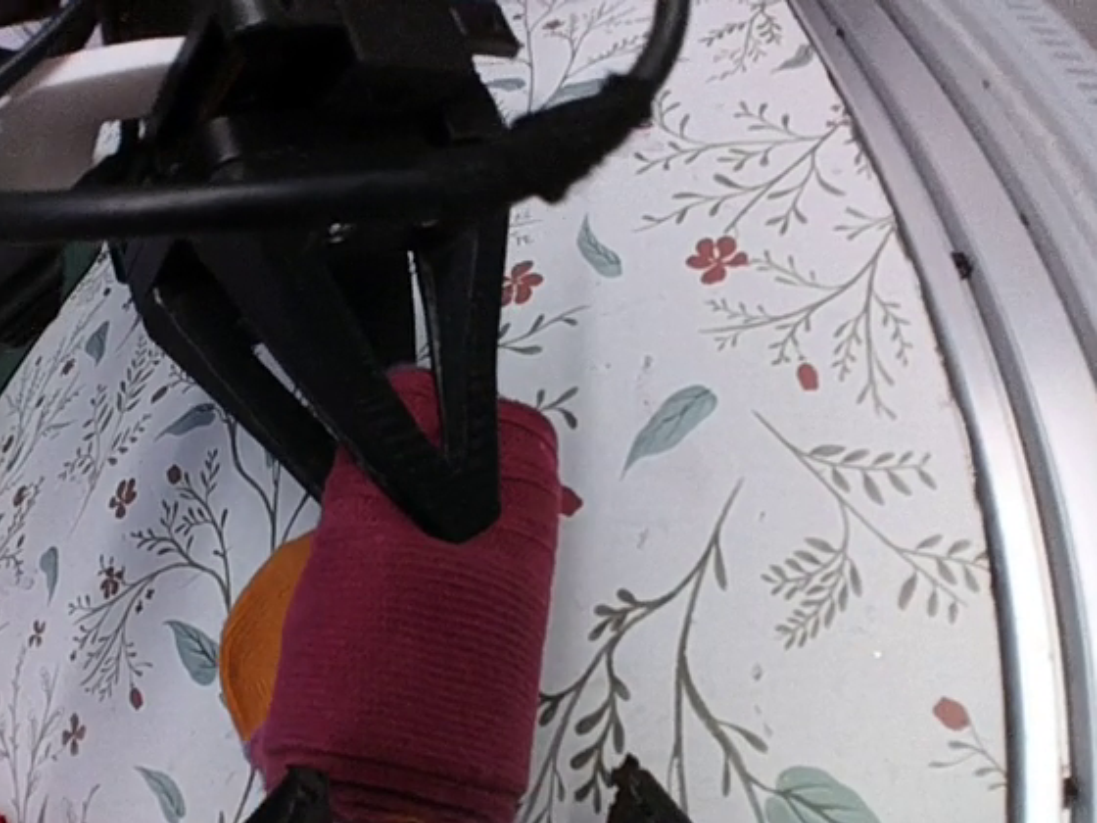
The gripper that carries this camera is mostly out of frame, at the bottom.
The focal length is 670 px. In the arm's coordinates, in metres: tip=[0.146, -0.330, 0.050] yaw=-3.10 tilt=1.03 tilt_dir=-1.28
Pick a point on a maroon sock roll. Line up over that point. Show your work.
Maroon sock roll: pixel (406, 684)
Spot straight below the gripper: (504, 800)
Error right in the image: about -0.011 m
Error up in the image: about 0.019 m
Image right, in the arm's axes = (cos(yaw), sin(yaw)) = (cos(-3.10), sin(-3.10)) = (-0.999, -0.042)
Image up, in the arm's axes = (-sin(yaw), cos(yaw)) = (0.042, -0.999)
Move = error right * image right + error up * image up = -0.011 * (-0.999, -0.042) + 0.019 * (0.042, -0.999) = (0.012, -0.019) m
Target = tip + move = (0.146, -0.330) + (0.012, -0.019) = (0.158, -0.349) m
Distance to move = sqrt(0.012^2 + (-0.019)^2) = 0.022 m
Lined up to begin with (within 0.02 m)? 0.022 >= 0.02, so no
